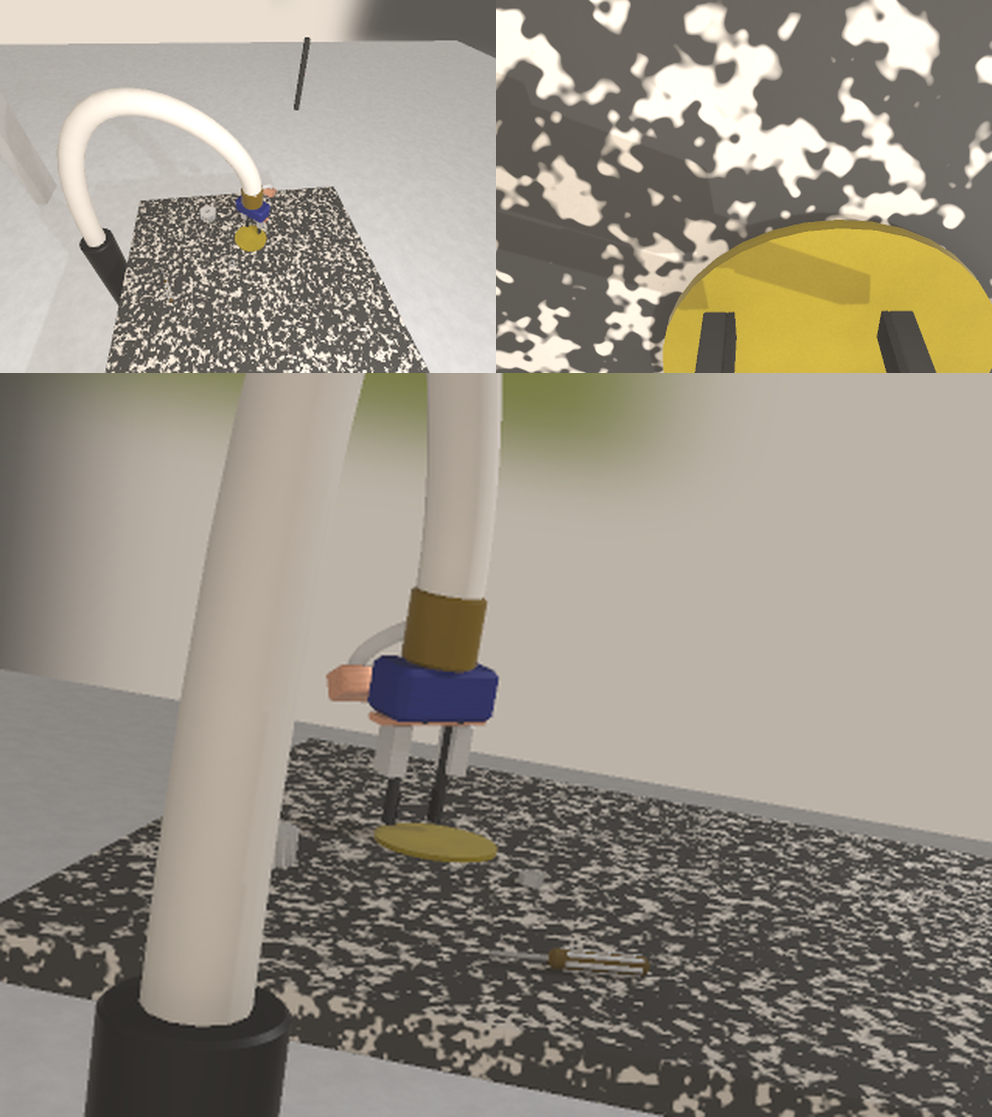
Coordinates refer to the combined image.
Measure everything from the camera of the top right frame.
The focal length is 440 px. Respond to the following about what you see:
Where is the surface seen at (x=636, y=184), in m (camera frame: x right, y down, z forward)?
(-0.026, -0.001, 0.105)

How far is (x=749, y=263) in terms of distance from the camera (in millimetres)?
110

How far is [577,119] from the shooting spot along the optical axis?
0.097 m

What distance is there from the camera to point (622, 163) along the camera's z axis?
10.2 centimetres

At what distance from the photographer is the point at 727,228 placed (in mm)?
110

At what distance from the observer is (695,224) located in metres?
0.110

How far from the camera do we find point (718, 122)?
9.7 centimetres

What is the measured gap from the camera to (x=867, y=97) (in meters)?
0.094

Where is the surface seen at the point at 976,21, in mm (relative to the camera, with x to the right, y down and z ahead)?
(47, -33, 86)

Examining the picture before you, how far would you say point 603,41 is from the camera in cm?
8.9

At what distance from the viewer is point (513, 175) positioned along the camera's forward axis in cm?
10.4
